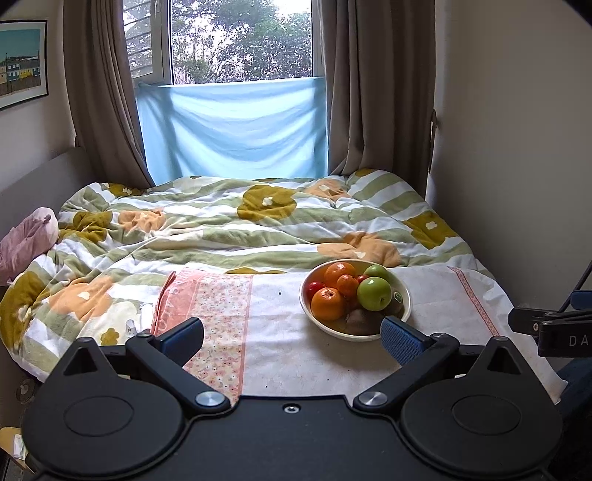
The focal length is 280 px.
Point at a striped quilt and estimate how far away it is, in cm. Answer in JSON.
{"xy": [97, 284], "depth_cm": 79.7}
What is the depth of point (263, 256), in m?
0.904
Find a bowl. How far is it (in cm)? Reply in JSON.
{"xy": [317, 274], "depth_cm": 52.0}
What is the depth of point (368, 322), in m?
0.405
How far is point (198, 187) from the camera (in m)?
1.323
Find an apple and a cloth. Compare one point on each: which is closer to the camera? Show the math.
Apple: pixel (374, 293), depth ≈ 40.2 cm
Cloth: pixel (379, 46), depth ≈ 101.5 cm
Comparison: 40.2 < 101.5
Answer: apple
